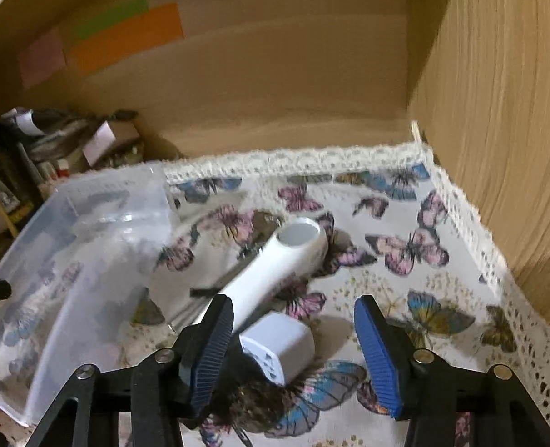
[request] What depth does the camera see the spot at column 236, row 358 at in mm? No need to be exact.
[reply] 163 millimetres.
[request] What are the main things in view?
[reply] Patterned cloth, plastic bin, white objects, gripper fingers
[request] Which is at a greater distance from the camera, the spot at column 134, row 394 or the point near column 278, row 347?
[reply] The point near column 278, row 347.
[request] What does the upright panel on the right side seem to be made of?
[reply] Wood or wood-look board
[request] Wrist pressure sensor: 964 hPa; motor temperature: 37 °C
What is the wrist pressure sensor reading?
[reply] The wrist pressure sensor reads 964 hPa.
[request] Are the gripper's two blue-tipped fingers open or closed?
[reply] The fingers are open, with a gap between them.
[request] How far does the box near column 86, row 259 lie from the point of view of this shot in mm? No need to be exact.
[reply] 274 millimetres.
